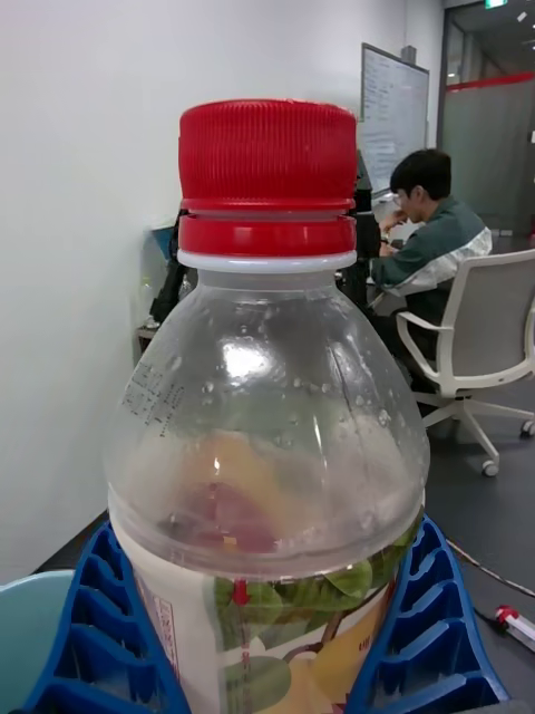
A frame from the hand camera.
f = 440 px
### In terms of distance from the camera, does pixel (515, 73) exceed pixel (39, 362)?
yes

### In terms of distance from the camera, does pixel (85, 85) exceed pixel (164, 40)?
no

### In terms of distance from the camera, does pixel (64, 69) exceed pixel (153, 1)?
no

